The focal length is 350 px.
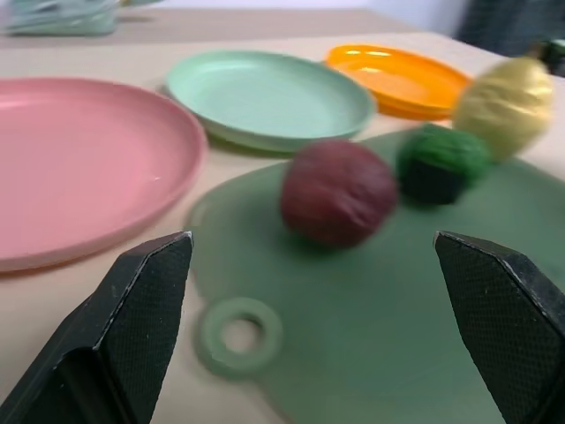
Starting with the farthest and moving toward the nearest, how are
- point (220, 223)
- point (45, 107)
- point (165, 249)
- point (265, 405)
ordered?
1. point (45, 107)
2. point (220, 223)
3. point (265, 405)
4. point (165, 249)

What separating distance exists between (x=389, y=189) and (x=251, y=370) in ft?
0.368

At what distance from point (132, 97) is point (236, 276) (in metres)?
0.193

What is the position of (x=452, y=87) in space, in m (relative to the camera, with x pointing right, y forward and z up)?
(0.222, 0.453, 0.165)

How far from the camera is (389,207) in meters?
0.185

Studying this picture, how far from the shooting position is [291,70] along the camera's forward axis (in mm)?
399

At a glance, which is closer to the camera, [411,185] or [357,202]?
[357,202]

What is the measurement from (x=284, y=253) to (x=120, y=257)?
12.6 cm

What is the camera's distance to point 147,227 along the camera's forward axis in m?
0.190

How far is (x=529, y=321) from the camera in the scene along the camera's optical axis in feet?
0.209

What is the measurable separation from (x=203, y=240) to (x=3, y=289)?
9.3 cm

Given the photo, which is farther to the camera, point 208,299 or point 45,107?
point 45,107

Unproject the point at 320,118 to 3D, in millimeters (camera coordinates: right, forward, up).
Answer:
(36, 337, 91)

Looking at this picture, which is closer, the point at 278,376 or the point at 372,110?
the point at 278,376

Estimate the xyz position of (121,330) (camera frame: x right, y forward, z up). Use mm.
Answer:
(-29, 61, -21)

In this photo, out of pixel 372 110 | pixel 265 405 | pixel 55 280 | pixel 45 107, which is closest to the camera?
pixel 265 405

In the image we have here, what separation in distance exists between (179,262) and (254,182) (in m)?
0.154

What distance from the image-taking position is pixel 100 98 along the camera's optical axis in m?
0.280

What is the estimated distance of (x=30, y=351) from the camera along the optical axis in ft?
0.448

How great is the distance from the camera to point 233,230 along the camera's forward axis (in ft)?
0.667

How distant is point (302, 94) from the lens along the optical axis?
1.233 ft

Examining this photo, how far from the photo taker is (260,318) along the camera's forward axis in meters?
0.160

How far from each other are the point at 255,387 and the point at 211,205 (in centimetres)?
11.3
